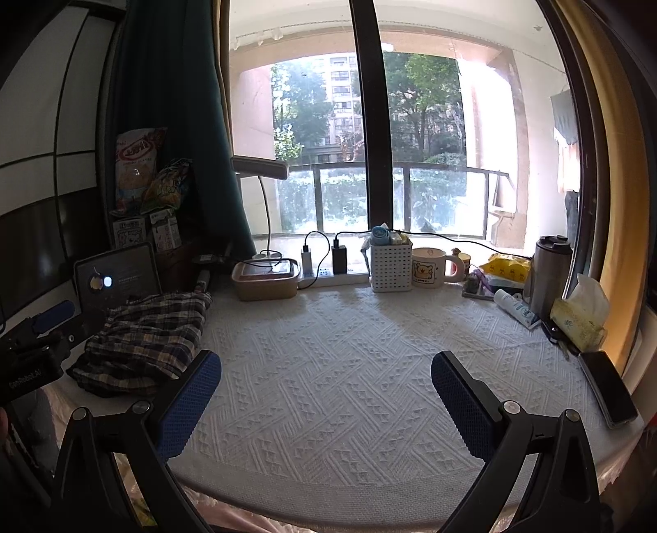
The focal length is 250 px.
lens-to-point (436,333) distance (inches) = 16.5
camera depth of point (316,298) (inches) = 23.4
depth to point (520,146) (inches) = 57.2
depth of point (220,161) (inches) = 21.5
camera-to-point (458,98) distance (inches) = 58.8
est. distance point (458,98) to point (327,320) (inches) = 86.8
